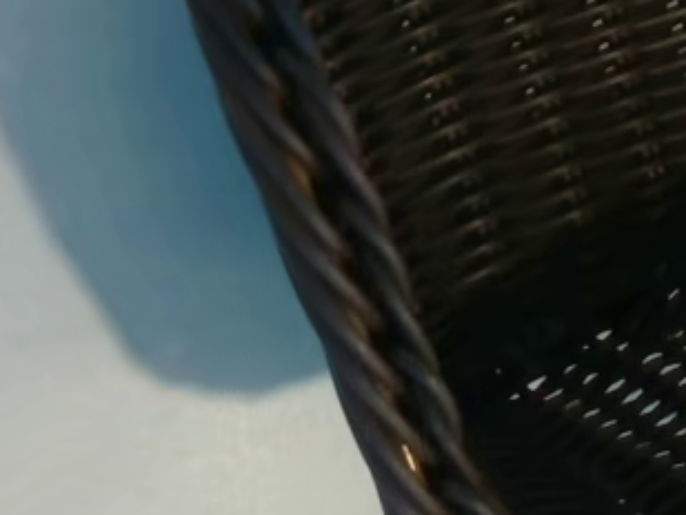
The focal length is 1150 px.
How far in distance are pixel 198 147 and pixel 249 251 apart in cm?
2.7

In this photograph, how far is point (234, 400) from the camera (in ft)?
0.908

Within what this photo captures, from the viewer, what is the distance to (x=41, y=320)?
0.254m

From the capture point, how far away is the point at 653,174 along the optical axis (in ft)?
0.955

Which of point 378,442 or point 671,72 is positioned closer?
point 378,442

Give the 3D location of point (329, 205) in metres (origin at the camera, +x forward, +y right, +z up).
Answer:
(0.177, -0.002, 0.008)

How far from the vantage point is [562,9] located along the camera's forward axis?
0.873 ft

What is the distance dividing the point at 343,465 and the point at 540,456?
0.181 feet

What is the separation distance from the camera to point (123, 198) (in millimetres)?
253

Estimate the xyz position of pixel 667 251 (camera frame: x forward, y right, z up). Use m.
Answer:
(0.298, 0.086, 0.001)

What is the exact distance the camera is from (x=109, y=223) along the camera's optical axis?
253 millimetres

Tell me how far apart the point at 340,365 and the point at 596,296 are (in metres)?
0.127

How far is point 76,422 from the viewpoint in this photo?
0.263 meters

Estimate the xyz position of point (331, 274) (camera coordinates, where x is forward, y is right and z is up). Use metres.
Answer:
(0.179, -0.002, -0.003)

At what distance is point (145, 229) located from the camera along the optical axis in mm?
257

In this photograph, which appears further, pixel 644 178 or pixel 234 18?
pixel 644 178

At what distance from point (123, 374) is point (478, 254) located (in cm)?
8.5

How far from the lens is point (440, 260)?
271 mm

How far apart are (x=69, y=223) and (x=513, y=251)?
0.335ft

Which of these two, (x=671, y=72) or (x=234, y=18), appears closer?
(x=234, y=18)
